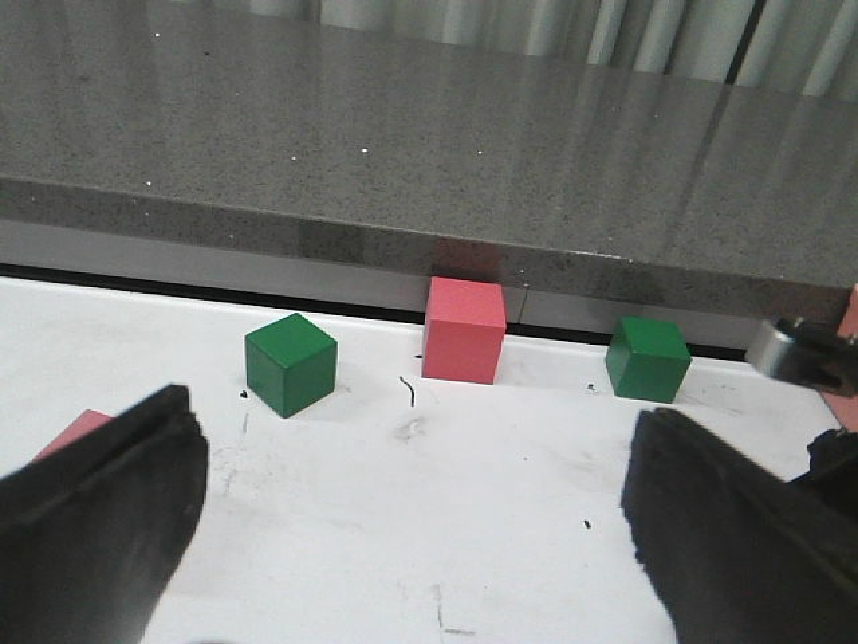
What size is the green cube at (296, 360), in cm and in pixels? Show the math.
Actual span: about 7.7 cm
Opposite edges: (246, 386), (335, 341)
Span in the image = sqrt((335 - 246)^2 + (386 - 341)^2) = 100 px
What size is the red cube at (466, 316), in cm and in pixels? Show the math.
Actual span: about 8.1 cm
Opposite edges: (459, 380), (470, 281)
Span in the image = sqrt((470 - 459)^2 + (380 - 281)^2) = 100 px
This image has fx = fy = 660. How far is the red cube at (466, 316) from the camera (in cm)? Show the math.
Distance from the camera = focal length * actual span / span in the image = 660 * 8.1 / 100 = 53.5 cm
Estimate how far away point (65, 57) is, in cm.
76.4
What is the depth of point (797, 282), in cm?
55.4
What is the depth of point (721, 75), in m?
1.10
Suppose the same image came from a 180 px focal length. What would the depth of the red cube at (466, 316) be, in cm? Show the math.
Distance from the camera = focal length * actual span / span in the image = 180 * 8.1 / 100 = 14.6 cm
